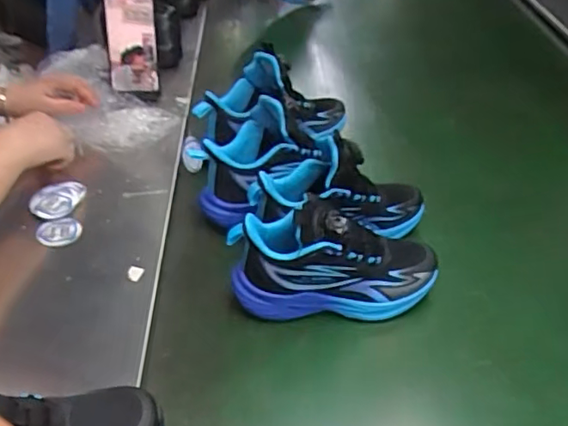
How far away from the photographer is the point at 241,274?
605mm

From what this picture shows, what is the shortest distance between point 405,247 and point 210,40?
72.9cm

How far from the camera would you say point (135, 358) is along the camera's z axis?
556 millimetres

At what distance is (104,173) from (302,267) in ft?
1.166

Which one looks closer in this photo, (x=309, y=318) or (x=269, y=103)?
(x=309, y=318)

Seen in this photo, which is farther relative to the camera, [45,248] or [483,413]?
[45,248]

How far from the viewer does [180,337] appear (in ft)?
1.952

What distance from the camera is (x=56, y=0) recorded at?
122.2cm

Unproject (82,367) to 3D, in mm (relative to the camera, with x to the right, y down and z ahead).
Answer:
(-198, 151, 560)

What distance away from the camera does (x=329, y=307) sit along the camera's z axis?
24.14 inches

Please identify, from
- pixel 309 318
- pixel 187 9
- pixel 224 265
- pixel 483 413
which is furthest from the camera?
pixel 187 9

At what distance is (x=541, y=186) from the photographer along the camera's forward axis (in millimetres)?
1018

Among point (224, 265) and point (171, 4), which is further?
point (171, 4)

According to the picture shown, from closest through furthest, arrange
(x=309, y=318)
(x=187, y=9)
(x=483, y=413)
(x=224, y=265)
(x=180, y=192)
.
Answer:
1. (x=483, y=413)
2. (x=309, y=318)
3. (x=224, y=265)
4. (x=180, y=192)
5. (x=187, y=9)

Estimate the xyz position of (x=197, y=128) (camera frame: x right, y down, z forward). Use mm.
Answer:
(-119, -116, 782)

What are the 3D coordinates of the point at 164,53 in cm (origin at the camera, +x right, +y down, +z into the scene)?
(-21.6, -28.8, 103.5)

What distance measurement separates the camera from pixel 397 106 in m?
1.435

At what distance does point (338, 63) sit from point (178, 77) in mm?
506

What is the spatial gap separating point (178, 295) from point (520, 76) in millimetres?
790

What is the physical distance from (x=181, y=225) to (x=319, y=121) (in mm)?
274

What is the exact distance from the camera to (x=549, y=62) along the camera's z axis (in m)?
1.081

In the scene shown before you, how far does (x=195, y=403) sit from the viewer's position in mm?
537

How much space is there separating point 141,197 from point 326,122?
0.304 metres
